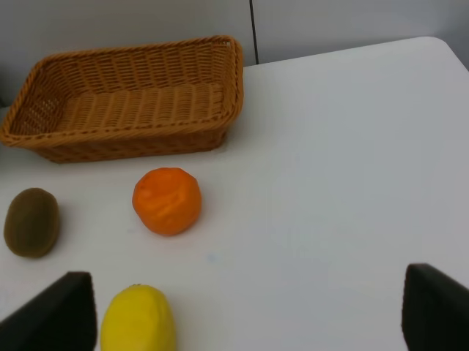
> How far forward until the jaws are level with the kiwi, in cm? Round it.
32
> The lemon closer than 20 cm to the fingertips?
No.
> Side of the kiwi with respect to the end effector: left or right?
left
